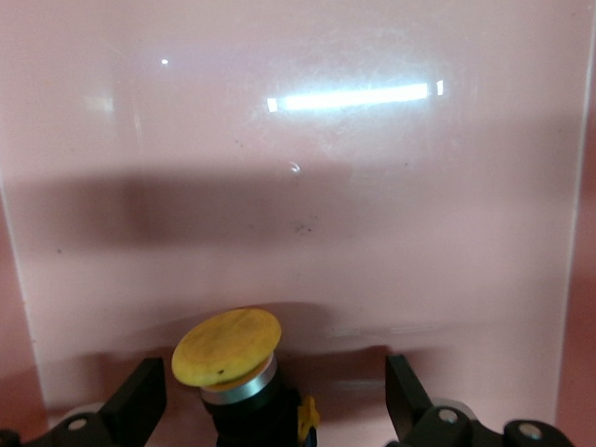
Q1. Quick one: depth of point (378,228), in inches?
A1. 5.5 in

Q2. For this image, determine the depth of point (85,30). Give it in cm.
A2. 12.8 cm

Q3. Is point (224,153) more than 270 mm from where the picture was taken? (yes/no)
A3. no

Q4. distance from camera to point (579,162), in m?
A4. 0.132 m

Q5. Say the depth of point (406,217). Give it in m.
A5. 0.139 m

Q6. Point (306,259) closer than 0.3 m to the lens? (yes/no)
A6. yes

